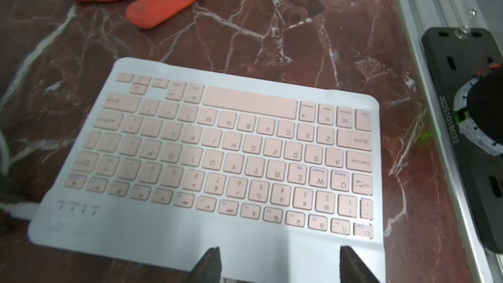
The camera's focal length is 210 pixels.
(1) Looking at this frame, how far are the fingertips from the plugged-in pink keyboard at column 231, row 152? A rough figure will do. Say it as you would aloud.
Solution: nine centimetres
